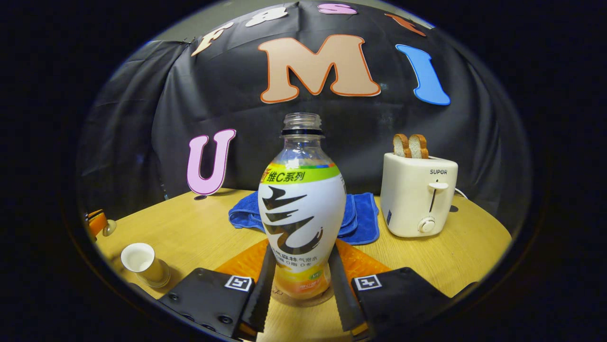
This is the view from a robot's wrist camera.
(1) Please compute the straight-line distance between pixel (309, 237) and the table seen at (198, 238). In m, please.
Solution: 0.326
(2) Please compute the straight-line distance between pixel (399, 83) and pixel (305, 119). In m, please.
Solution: 0.458
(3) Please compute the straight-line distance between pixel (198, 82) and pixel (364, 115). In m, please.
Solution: 0.762
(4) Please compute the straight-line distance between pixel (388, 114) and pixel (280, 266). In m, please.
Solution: 0.467
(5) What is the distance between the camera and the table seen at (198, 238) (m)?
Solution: 0.254
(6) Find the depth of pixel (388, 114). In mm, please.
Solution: 358
